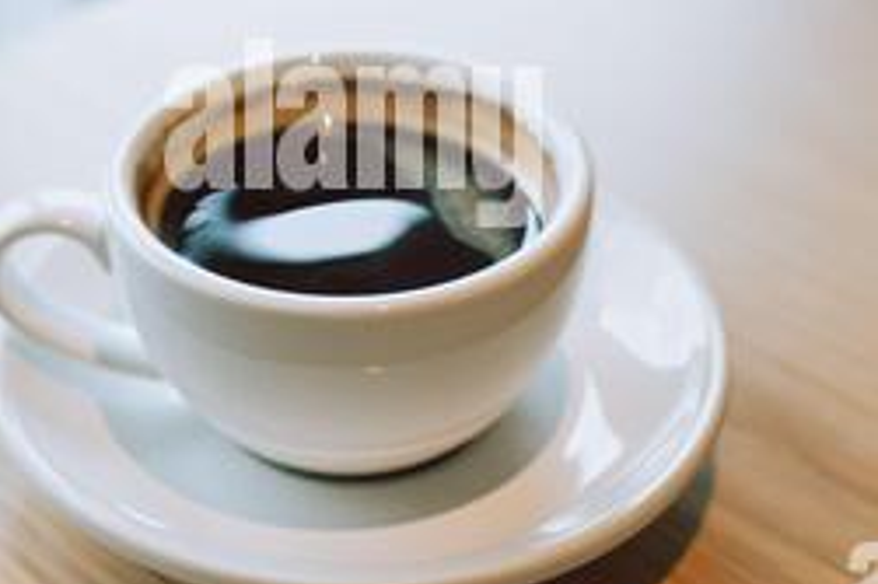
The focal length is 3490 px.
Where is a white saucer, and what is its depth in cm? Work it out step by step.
Pixel: (404, 519)
Edges: (40, 491), (718, 421)
Size in the image = √((718 − 40)² + (491 − 421)²) = 682 px
Physical size ≈ 13.7 cm
Depth = focal length × physical size ÷ size in the image = 3490 × 13.7 ÷ 682 = 70.1 cm
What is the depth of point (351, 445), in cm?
68.4
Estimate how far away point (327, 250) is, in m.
0.69
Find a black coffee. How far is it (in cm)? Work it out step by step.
Pixel: (348, 215)
Edges: (152, 222), (536, 211)
Size in the image = √((536 − 152)² + (222 − 211)²) = 384 px
Physical size ≈ 7.7 cm
Depth = focal length × physical size ÷ size in the image = 3490 × 7.7 ÷ 384 = 70.0 cm
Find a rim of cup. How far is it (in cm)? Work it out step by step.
Pixel: (362, 305)
Edges: (113, 222), (589, 208)
Size in the image = √((589 − 113)² + (222 − 208)²) = 476 px
Physical size ≈ 9.4 cm
Depth = focal length × physical size ÷ size in the image = 3490 × 9.4 ÷ 476 = 68.9 cm
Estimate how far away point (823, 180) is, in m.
0.82
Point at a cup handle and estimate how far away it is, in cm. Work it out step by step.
Pixel: (47, 305)
Edges: (12, 204), (120, 372)
Size in the image = √((120 − 12)² + (372 − 204)²) = 200 px
Physical size ≈ 4.1 cm
Depth = focal length × physical size ÷ size in the image = 3490 × 4.1 ÷ 200 = 71.5 cm
